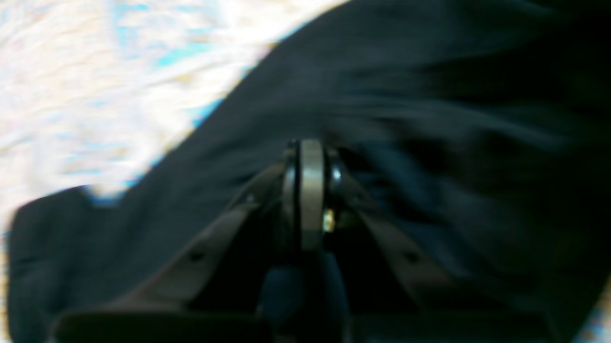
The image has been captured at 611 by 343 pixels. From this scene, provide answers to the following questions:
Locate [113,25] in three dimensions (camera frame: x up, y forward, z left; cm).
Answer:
(10.8, 18.6, 14.3)

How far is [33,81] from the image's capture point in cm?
19.9

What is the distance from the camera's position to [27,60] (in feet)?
0.662

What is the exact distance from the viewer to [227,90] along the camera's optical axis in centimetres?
16.6

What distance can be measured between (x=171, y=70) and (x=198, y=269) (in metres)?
0.163

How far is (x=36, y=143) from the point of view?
196 mm

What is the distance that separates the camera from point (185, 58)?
6.78 inches

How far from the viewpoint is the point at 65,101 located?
0.629ft

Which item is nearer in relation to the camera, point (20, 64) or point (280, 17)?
point (280, 17)

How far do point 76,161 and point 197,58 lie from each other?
119mm

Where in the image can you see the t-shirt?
(430, 71)

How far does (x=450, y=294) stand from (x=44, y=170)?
27.1cm

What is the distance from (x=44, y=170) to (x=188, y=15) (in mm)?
160

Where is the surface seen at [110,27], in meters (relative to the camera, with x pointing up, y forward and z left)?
(0.107, 0.187, 0.146)

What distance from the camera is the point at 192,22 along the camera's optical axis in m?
0.173

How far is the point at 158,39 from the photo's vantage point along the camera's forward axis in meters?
0.177
